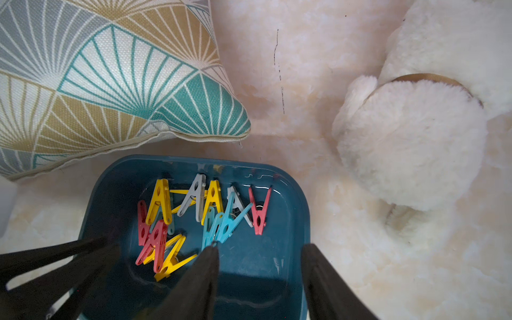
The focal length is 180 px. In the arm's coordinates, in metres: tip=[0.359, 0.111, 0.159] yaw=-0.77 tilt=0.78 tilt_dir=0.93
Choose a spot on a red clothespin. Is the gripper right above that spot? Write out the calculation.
Red clothespin: at (258, 214)
Where the gripper would land: (272, 235)
Gap right in the picture ~ -0.017 m
Gap up in the picture ~ 0.024 m
Picture right, in the arm's axes = (cos(yaw), sin(yaw)) = (cos(-0.77), sin(-0.77)) = (0.718, -0.696)
Picture up, in the arm's axes = (-sin(yaw), cos(yaw)) = (0.696, 0.718)
Move = gap right * picture right + gap up * picture up = -0.017 * (0.718, -0.696) + 0.024 * (0.696, 0.718) = (0.004, 0.029) m
New position = tip + move = (0.359, 0.111) + (0.004, 0.029) = (0.363, 0.140) m
Length of the move = sqrt(0.004**2 + 0.029**2) = 0.029 m
Lined up (within 0.02 m)? 0.029 >= 0.02, so no
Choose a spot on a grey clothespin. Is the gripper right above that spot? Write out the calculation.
Grey clothespin: at (232, 190)
Where the gripper would land: (272, 235)
Gap right in the picture ~ -0.052 m
Gap up in the picture ~ 0.052 m
Picture right, in the arm's axes = (cos(yaw), sin(yaw)) = (cos(-0.77), sin(-0.77)) = (0.718, -0.696)
Picture up, in the arm's axes = (-sin(yaw), cos(yaw)) = (0.696, 0.718)
Move = gap right * picture right + gap up * picture up = -0.052 * (0.718, -0.696) + 0.052 * (0.696, 0.718) = (-0.001, 0.074) m
New position = tip + move = (0.359, 0.111) + (-0.001, 0.074) = (0.358, 0.185) m
Length of the move = sqrt((-0.001)**2 + 0.074**2) = 0.074 m
Lined up (within 0.02 m)? 0.074 >= 0.02, so no
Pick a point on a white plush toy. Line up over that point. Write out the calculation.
White plush toy: at (409, 126)
Where the gripper would land: (272, 235)
Gap right in the picture ~ 0.118 m
Gap up in the picture ~ 0.088 m
Picture right, in the arm's axes = (cos(yaw), sin(yaw)) = (cos(-0.77), sin(-0.77)) = (0.718, -0.696)
Picture up, in the arm's axes = (-sin(yaw), cos(yaw)) = (0.696, 0.718)
Move = gap right * picture right + gap up * picture up = 0.118 * (0.718, -0.696) + 0.088 * (0.696, 0.718) = (0.146, -0.019) m
New position = tip + move = (0.359, 0.111) + (0.146, -0.019) = (0.505, 0.092) m
Length of the move = sqrt(0.146**2 + (-0.019)**2) = 0.147 m
Lined up before the move (within 0.02 m)? 0.147 >= 0.02, so no
